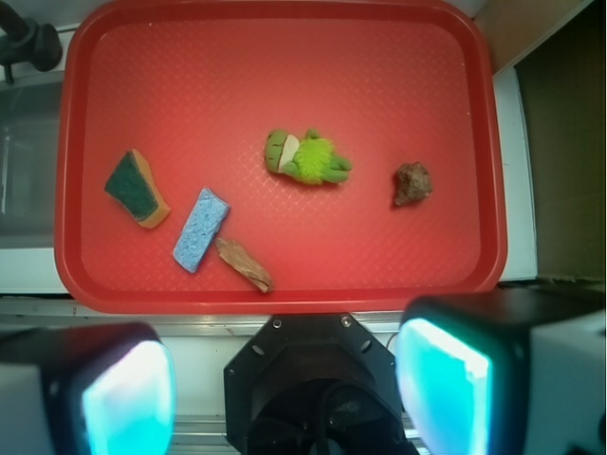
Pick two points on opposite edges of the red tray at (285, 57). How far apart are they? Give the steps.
Real span ≈ 40.7 cm
Opposite edges: (59, 157), (500, 157)
Span in pixels = 500 - 59 = 441 px
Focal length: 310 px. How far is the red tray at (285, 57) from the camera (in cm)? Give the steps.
Depth = focal length * real span / span in pixels = 310 * 40.7 / 441 = 28.6 cm
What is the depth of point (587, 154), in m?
0.23
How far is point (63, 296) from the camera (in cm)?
28.3
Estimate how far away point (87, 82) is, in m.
0.29
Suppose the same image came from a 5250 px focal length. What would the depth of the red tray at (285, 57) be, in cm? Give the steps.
Depth = focal length * real span / span in pixels = 5250 * 40.7 / 441 = 484.5 cm
